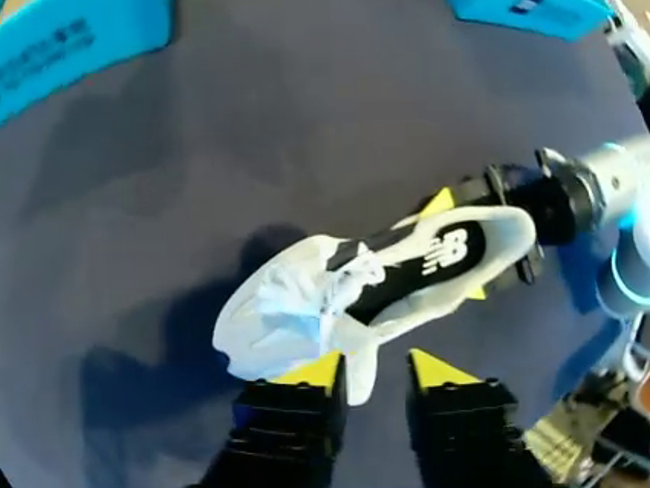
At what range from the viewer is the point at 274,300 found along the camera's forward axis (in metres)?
0.247

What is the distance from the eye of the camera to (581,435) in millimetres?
1352

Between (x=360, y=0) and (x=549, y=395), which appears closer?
(x=360, y=0)

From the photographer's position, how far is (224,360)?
0.957 feet

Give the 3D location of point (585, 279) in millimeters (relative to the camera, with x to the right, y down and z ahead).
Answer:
(421, 65, 403)

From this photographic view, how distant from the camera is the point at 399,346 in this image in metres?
0.329

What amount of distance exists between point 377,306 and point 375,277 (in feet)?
0.213

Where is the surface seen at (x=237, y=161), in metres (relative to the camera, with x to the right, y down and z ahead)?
(-0.088, -0.080, 0.305)

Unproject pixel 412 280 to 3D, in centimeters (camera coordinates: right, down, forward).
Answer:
(8.2, 3.6, 29.9)

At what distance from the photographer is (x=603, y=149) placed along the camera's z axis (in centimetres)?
26.8

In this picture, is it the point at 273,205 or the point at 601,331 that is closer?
the point at 273,205

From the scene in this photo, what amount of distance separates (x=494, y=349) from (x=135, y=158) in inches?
18.47

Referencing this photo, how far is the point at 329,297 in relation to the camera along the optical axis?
239 mm

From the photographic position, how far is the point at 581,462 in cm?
135.6

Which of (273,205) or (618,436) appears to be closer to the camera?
(273,205)

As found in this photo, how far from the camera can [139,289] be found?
0.278 metres

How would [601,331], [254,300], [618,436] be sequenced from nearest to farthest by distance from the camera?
[254,300] → [601,331] → [618,436]

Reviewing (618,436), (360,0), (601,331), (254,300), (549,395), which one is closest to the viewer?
(254,300)

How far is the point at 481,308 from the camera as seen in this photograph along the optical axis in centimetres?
35.3

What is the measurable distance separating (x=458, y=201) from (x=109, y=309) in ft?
1.207

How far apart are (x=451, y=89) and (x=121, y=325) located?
47.4cm

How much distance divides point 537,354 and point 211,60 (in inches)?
22.27

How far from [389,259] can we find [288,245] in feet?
0.358
